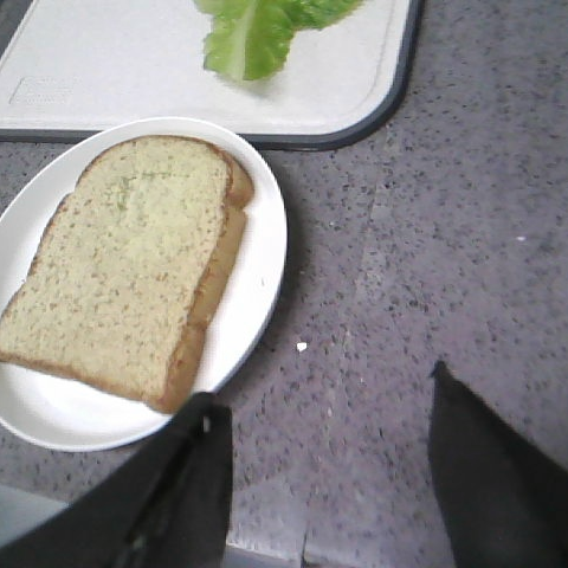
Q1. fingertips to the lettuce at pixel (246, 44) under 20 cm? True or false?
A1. false

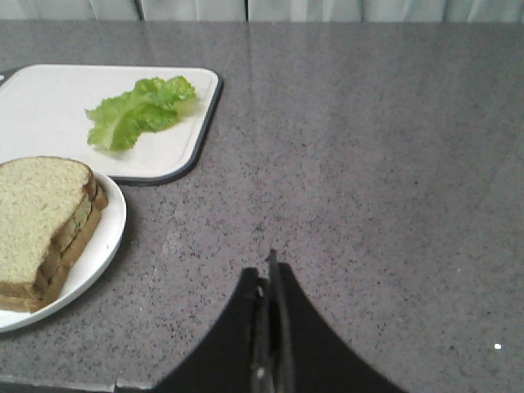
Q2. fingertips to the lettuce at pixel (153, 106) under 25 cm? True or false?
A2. false

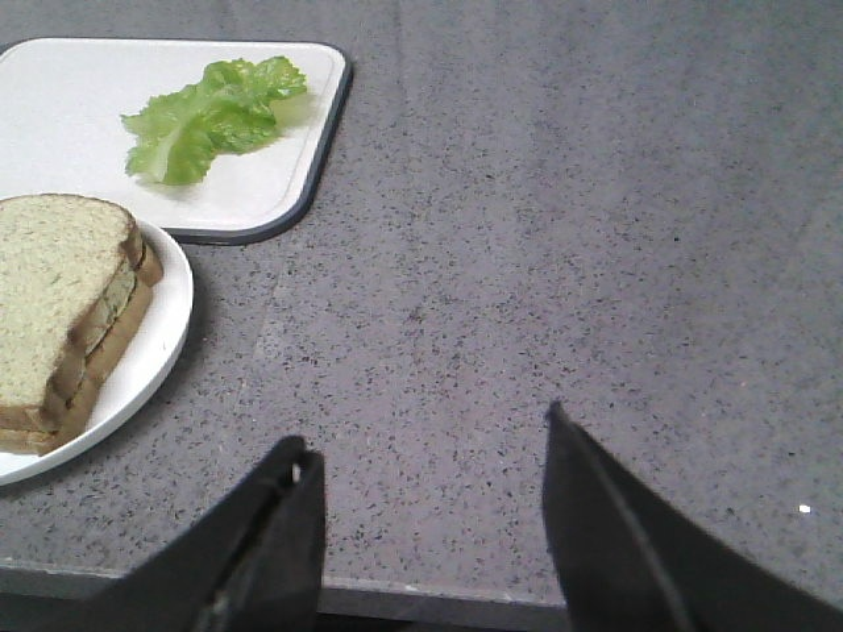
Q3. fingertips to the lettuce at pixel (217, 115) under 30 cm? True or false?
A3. false

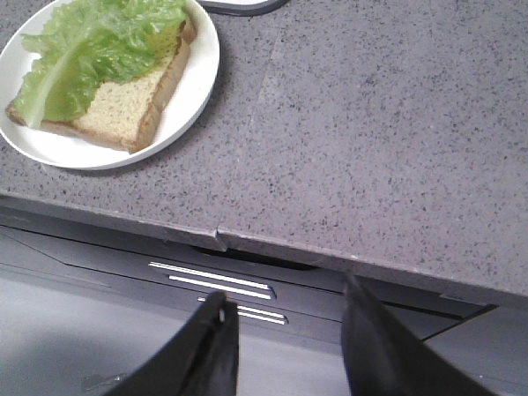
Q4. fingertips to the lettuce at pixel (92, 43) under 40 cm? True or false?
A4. true

